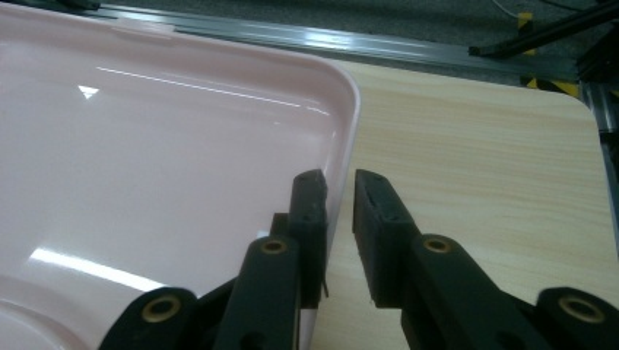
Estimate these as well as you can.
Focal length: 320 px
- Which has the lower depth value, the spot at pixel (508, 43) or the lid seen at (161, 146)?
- the lid seen at (161, 146)
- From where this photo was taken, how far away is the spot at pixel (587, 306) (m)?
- 0.055 meters
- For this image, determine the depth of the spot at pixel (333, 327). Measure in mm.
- 191 millimeters
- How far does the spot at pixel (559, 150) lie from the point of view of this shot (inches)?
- 9.1 inches
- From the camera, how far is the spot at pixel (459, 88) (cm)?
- 25.2 centimeters
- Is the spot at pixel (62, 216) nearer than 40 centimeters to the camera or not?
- yes
